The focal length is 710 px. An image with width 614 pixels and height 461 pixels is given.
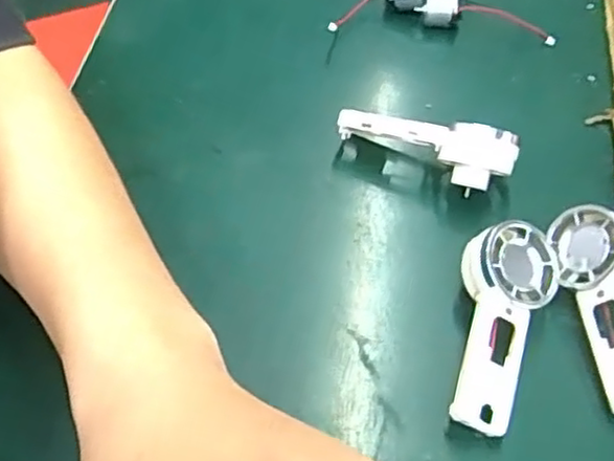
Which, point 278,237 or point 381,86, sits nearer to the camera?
point 278,237

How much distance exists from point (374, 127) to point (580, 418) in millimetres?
171

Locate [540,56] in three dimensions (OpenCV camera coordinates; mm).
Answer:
(145, -108, 443)

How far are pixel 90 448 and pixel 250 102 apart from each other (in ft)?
0.825

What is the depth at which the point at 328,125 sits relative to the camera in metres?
0.398

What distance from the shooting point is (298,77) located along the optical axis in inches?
16.52

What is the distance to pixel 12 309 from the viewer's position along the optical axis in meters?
0.313

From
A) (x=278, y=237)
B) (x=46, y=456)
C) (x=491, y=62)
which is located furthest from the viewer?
(x=491, y=62)

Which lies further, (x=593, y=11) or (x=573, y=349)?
(x=593, y=11)

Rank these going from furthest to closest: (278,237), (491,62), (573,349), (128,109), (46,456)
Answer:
(491,62)
(128,109)
(278,237)
(573,349)
(46,456)

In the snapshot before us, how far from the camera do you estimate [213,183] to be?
1.223 feet

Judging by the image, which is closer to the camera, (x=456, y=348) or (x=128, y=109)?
(x=456, y=348)

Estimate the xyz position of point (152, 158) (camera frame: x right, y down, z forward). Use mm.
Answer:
(-83, -38, 376)

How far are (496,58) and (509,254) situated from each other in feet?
0.588

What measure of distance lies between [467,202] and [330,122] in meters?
0.088

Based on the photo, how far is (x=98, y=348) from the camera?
21.8cm

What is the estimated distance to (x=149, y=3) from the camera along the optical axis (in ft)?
1.519

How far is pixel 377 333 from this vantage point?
0.322 meters

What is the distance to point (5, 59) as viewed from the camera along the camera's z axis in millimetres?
313

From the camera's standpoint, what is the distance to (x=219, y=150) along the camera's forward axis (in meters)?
0.384

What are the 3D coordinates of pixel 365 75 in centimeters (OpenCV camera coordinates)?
(3.5, -9.3, 42.8)

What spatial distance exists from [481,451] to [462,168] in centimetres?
13.6
